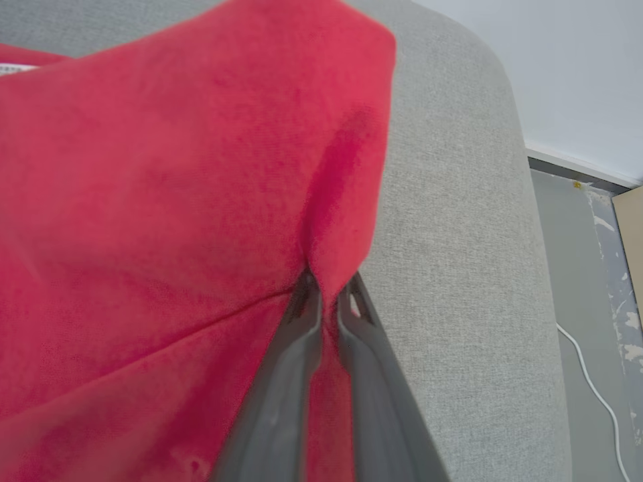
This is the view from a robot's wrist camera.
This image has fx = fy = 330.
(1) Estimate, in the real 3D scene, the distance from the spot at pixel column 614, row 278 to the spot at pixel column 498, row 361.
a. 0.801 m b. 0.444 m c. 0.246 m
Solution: a
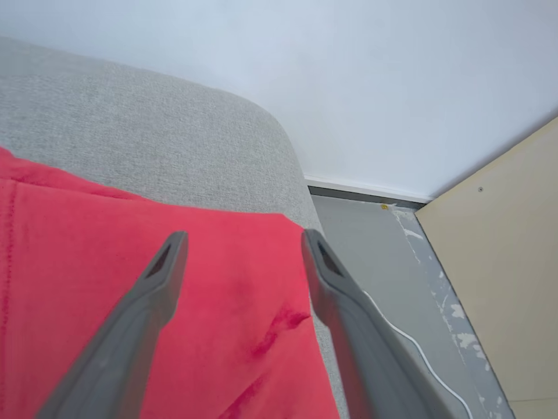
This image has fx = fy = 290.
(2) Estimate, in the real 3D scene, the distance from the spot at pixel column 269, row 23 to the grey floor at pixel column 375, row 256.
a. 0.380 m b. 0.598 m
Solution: b
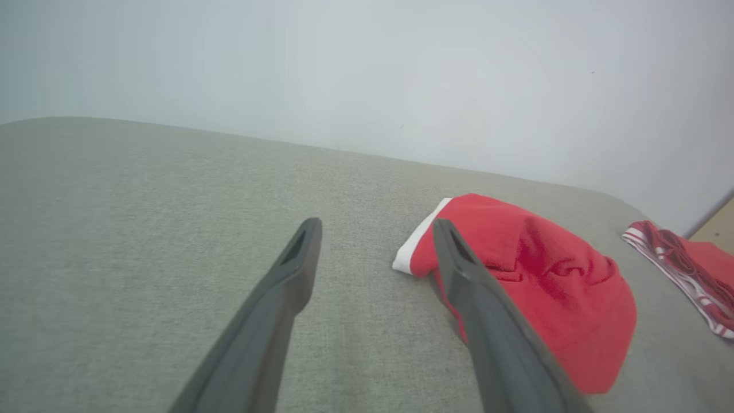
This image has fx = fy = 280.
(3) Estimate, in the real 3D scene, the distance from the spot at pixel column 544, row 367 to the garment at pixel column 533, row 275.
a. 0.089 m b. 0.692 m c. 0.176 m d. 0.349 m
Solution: c
